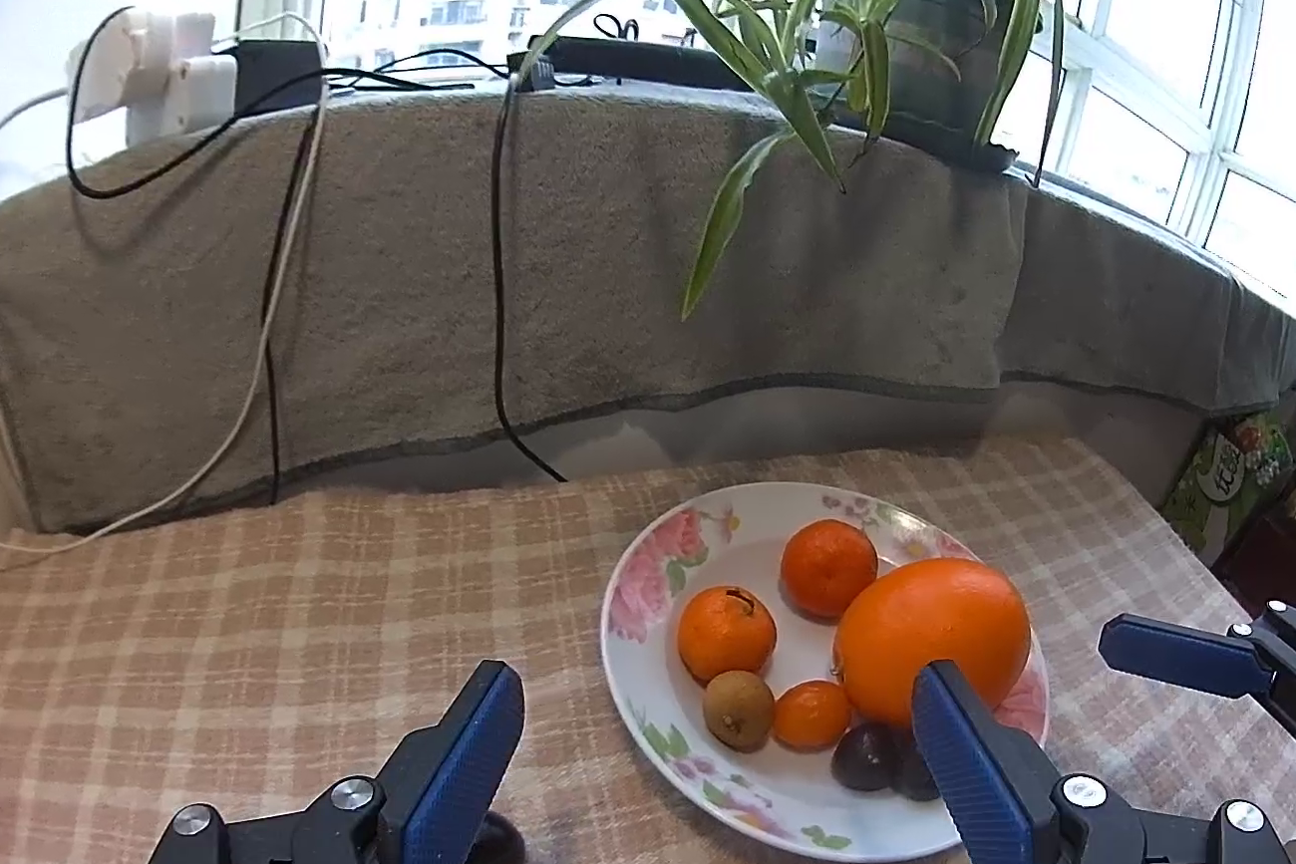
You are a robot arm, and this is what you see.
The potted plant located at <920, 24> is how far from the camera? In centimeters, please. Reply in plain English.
Relative to the camera, the potted plant located at <920, 24> sits at a depth of 25.2 centimeters.
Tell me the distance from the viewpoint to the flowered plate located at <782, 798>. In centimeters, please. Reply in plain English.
Relative to the camera, the flowered plate located at <782, 798> sits at a depth of 18.1 centimeters.
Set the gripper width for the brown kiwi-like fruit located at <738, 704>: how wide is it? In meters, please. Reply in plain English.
In reality, the brown kiwi-like fruit located at <738, 704> is 0.024 meters wide.
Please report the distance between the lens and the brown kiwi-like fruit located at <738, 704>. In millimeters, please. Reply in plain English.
The estimated depth of the brown kiwi-like fruit located at <738, 704> from the camera is 198 millimeters.
